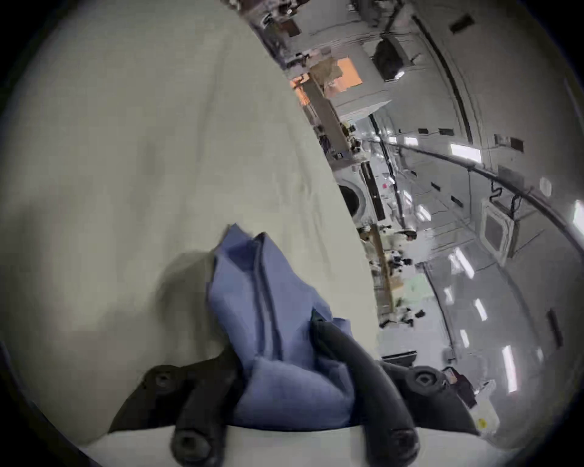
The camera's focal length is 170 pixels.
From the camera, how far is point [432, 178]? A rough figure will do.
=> Relative to the camera, point [432, 178] sits at a depth of 671 cm.
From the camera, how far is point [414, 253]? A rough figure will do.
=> Relative to the camera, point [414, 253] sits at a depth of 577 cm.
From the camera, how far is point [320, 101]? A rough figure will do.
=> Relative to the camera, point [320, 101] sits at a depth of 114 cm.
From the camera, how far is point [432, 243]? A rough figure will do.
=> Relative to the camera, point [432, 243] sits at a depth of 538 cm.
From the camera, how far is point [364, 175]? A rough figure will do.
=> Relative to the camera, point [364, 175] sits at a depth of 131 cm.
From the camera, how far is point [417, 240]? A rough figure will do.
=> Relative to the camera, point [417, 240] sits at a depth of 568 cm.
